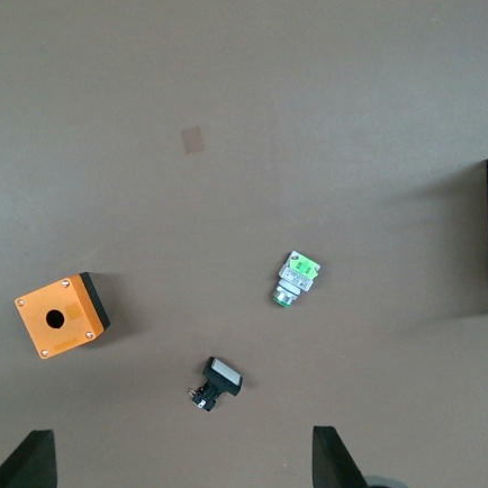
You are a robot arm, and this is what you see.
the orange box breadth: 88 mm
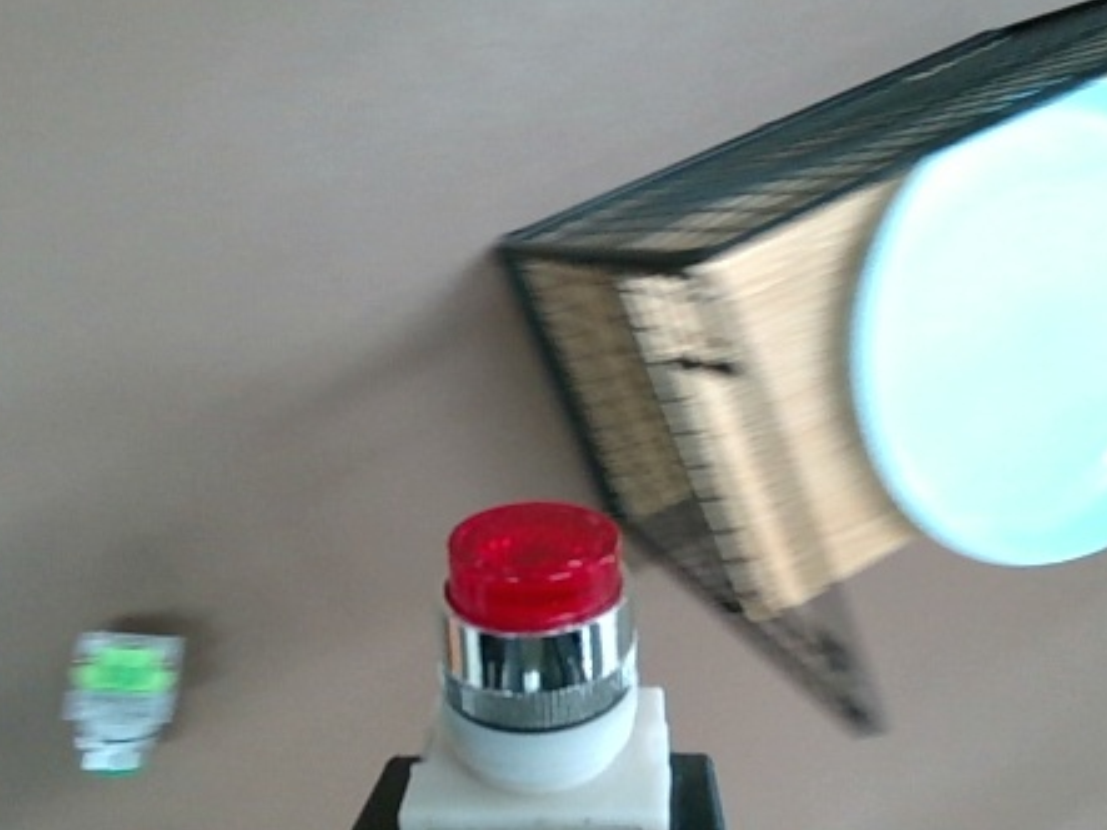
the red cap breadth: 24 mm
